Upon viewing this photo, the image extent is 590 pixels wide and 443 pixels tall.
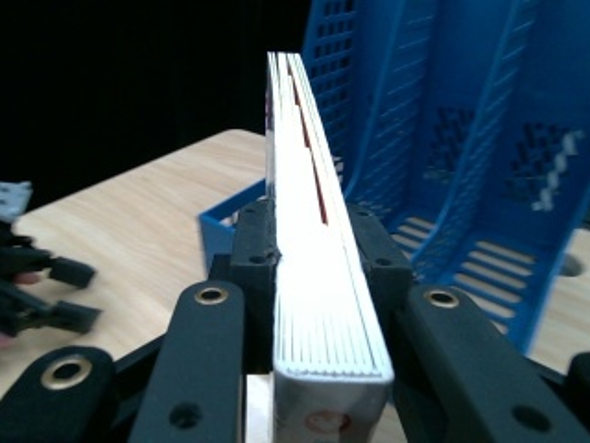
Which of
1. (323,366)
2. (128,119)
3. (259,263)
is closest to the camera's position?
(323,366)

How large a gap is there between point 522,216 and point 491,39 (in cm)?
18.0

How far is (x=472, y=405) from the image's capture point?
52mm

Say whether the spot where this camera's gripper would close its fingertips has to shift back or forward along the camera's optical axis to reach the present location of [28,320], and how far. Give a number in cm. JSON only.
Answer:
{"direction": "forward", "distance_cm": 17.6}

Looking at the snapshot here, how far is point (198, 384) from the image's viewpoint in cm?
5.3

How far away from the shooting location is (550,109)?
0.374 metres

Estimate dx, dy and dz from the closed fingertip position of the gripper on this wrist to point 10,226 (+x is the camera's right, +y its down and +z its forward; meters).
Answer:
(-0.210, -0.003, 0.166)

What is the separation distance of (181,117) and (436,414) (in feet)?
4.644

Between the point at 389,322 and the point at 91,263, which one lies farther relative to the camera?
the point at 91,263

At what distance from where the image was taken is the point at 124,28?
1087 mm

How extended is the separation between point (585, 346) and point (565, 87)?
21.9 centimetres

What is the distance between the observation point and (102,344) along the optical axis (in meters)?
0.328

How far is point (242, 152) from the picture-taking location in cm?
65.6

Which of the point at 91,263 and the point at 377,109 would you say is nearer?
the point at 377,109

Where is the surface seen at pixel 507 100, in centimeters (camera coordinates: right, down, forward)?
(19.6, -11.2, 38.1)

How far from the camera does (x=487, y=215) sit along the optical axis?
0.450 meters

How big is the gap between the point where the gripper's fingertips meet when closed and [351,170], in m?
0.411

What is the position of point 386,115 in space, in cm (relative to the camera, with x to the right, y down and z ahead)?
(8.2, -9.6, 37.0)

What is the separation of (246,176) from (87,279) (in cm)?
27.5

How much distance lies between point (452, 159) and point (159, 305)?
0.342 metres

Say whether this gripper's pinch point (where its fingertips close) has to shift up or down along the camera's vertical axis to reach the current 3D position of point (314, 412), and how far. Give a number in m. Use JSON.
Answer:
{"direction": "down", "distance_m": 0.023}

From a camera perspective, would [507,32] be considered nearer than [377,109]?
Yes

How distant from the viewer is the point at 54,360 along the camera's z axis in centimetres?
5.8

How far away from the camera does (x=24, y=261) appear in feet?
1.094

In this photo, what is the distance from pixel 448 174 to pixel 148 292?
345 millimetres

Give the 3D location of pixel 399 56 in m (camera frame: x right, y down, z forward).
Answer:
(0.090, -0.144, 0.354)

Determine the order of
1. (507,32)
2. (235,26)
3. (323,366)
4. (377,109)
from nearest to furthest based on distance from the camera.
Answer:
(323,366) → (507,32) → (377,109) → (235,26)
